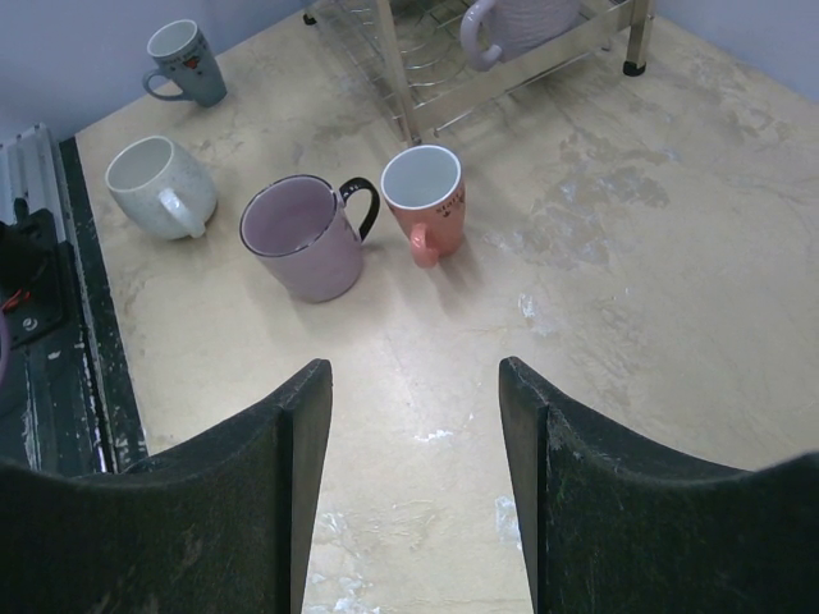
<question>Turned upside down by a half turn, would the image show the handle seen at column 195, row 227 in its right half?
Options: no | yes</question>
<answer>yes</answer>
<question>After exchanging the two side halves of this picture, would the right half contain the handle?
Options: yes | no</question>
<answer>yes</answer>
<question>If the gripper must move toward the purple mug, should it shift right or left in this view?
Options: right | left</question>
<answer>left</answer>
